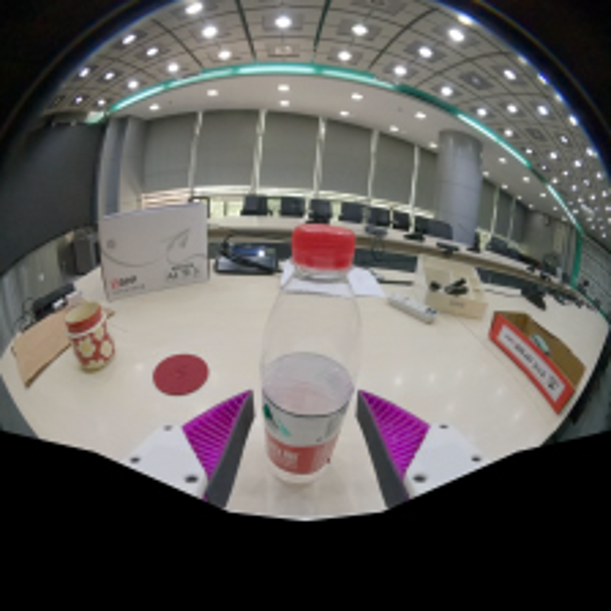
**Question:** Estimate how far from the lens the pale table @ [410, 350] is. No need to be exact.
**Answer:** Approximately 42 cm.

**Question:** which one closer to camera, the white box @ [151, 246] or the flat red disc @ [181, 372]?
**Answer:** Going with the flat red disc.

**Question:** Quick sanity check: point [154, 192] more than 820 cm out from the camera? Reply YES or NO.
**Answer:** NO

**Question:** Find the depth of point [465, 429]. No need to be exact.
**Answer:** Around 24 cm.

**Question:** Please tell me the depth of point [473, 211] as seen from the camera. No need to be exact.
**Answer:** About 345 cm from the camera.

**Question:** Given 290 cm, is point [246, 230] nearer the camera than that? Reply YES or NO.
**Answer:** YES

